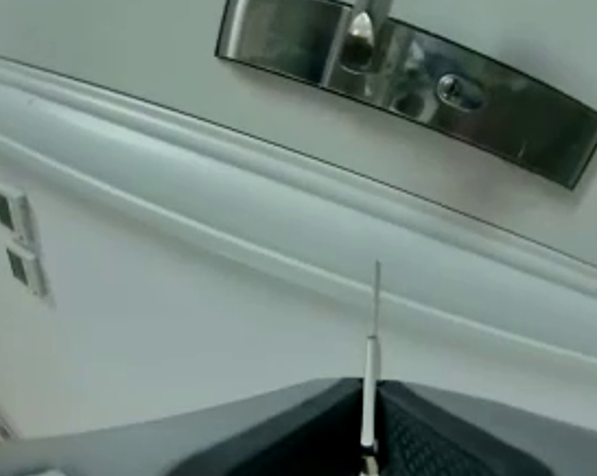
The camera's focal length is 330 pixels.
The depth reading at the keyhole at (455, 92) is 0.208 m.
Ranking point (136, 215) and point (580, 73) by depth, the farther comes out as point (136, 215).
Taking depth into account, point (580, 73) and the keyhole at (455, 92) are 0.104 m apart.
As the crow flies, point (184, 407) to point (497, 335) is 0.510 m.
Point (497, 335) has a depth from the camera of 0.275 m.
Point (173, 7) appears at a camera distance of 0.252 m.
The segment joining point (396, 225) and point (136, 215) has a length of 0.278 m.
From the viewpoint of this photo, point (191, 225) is 0.316 m away.
